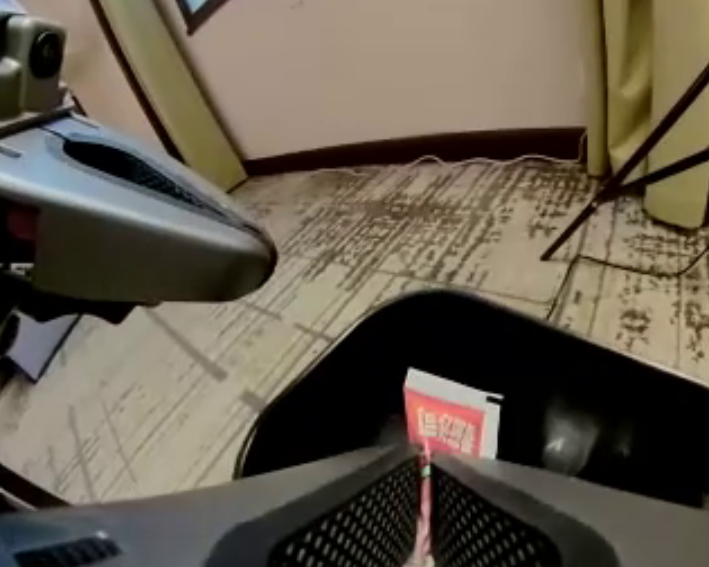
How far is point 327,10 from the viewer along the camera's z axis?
1.019m

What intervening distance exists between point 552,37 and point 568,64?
83 millimetres

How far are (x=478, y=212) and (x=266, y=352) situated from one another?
617 millimetres

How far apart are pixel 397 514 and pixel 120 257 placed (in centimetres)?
10.7

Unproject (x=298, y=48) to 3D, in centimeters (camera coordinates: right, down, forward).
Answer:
(-25.8, -93.1, 121.6)

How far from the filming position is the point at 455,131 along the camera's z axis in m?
1.055

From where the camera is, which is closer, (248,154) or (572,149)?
(572,149)

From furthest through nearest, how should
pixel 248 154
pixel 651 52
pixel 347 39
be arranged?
pixel 248 154
pixel 347 39
pixel 651 52

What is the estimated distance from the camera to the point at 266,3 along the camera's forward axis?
1146mm

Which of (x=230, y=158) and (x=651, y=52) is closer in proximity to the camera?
(x=651, y=52)

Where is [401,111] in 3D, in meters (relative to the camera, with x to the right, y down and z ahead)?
(0.153, -0.621, 1.135)

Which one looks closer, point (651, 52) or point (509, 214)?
point (651, 52)

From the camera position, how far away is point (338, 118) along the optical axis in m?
1.349

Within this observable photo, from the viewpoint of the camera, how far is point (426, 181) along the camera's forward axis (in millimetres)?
1088

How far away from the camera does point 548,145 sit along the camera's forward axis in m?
0.862

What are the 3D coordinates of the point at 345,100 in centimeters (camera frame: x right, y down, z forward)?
(-5.6, -72.1, 125.7)

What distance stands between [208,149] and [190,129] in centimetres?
15.8

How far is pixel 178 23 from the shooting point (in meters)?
1.560

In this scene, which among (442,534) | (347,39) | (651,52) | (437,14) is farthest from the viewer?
(347,39)

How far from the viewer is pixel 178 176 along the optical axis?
4.60 inches

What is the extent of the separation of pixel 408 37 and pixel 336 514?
1194 mm

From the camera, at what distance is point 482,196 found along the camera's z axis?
87.7 centimetres

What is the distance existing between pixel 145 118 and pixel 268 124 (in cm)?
99.9
